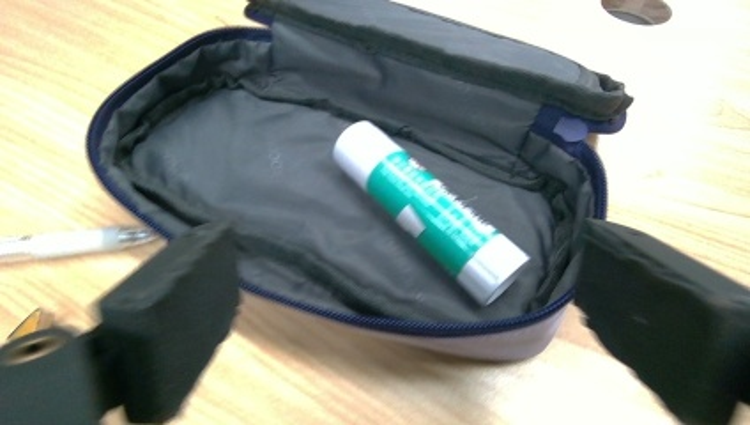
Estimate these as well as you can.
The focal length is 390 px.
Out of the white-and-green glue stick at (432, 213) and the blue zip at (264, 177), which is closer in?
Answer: That's the white-and-green glue stick.
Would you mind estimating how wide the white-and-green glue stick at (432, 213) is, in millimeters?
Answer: That'd be about 23 mm.
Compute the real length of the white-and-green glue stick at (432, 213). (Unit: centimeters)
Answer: Maybe 9.9 cm.
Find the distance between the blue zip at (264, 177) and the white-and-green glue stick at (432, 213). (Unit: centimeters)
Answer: Best guess: 8.6 cm.
